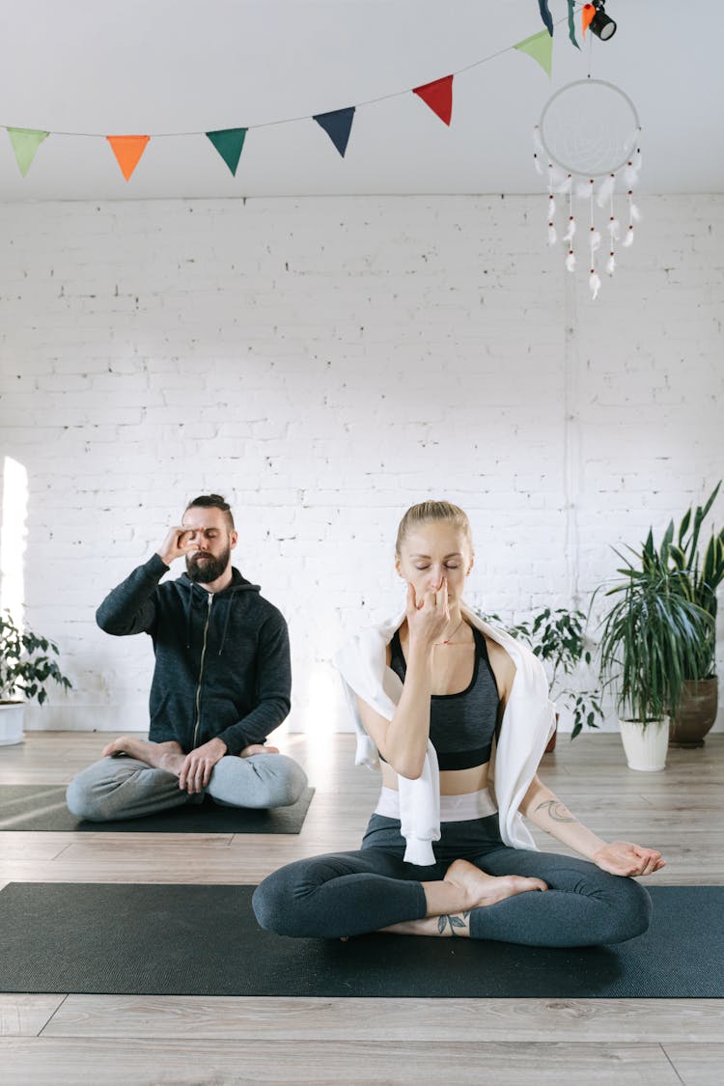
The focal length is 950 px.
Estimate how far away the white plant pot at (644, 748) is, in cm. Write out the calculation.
Edge pixels: (649, 721), (649, 773)
Physical size ≈ 20.4 cm
Size in pixels = 773 − 721 = 52 px
Depth = focal length × physical size / size in pixels = 950 × 20.4 / 52 = 372.7 cm
